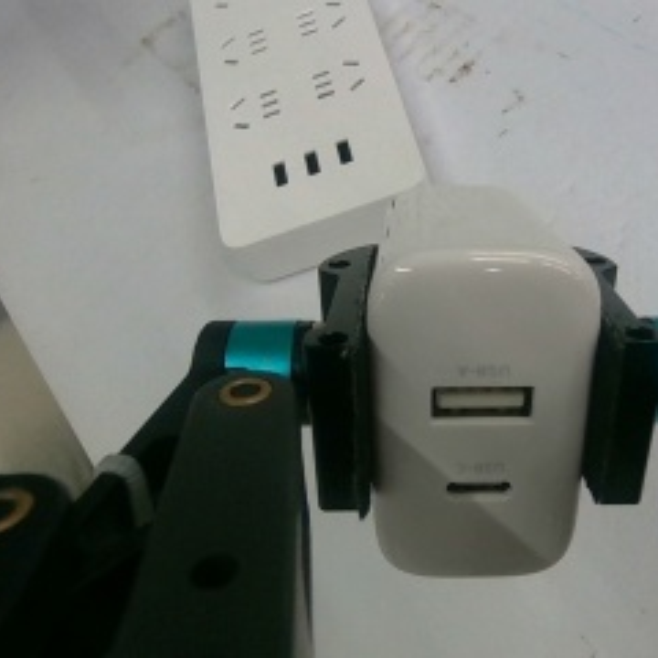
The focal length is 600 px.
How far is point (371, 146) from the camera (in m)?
0.242
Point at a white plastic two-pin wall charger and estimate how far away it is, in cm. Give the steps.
Position in the image: (483, 291)
Edges: (374, 381), (590, 381)
Apparent size = 590 - 374 = 216 px
True size ≈ 3.2 cm
Depth = focal length × true size / apparent size = 600 × 3.2 / 216 = 8.9 cm
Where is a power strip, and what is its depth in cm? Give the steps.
Position in the image: (311, 135)
Edges: (208, 143), (404, 118)
Apparent size = √((404 - 208)² + (143 - 118)²) = 198 px
True size ≈ 8.7 cm
Depth = focal length × true size / apparent size = 600 × 8.7 / 198 = 26.4 cm
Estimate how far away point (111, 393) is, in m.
0.254
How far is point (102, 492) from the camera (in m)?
0.066
